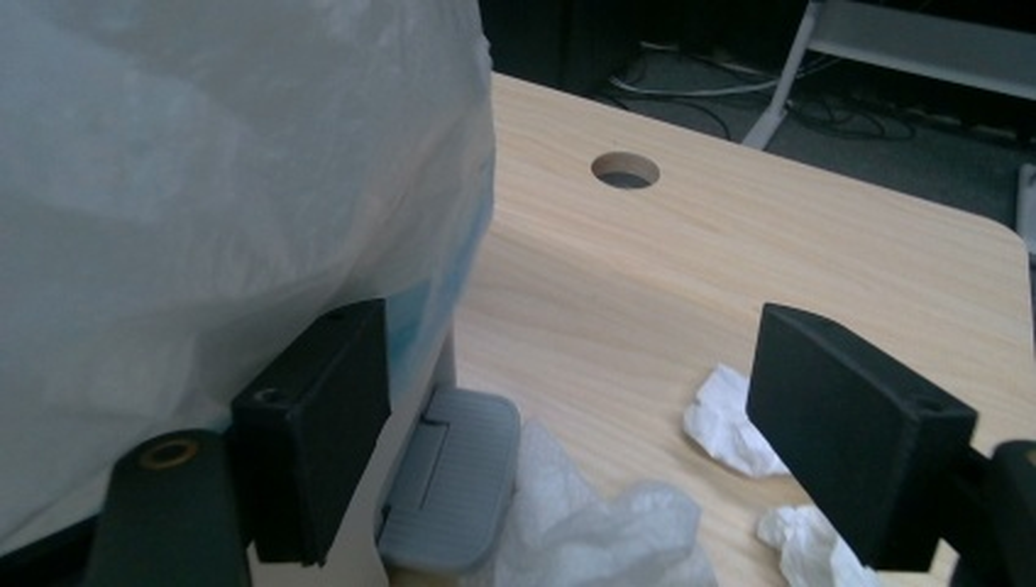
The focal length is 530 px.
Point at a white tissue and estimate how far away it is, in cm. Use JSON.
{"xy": [717, 424], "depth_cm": 22.4}
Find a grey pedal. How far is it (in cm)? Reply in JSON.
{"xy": [448, 505], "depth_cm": 18.5}
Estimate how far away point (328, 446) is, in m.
0.071
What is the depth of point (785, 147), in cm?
173.8
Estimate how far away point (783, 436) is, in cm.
9.0
